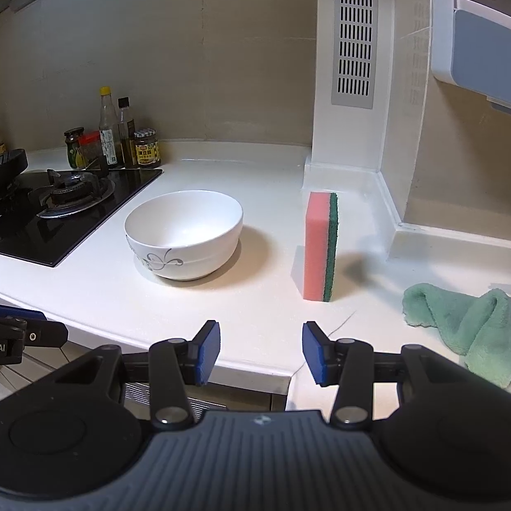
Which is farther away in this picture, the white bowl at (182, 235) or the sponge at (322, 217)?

The white bowl, it's more distant.

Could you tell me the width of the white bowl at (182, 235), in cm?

Probably around 13.5 centimetres.

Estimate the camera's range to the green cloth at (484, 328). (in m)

It's 0.262 metres away.

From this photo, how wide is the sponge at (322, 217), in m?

About 0.032 metres across.

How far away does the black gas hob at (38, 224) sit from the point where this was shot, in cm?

Estimated at 51.3 centimetres.

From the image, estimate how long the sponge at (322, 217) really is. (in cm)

close to 12.4 centimetres

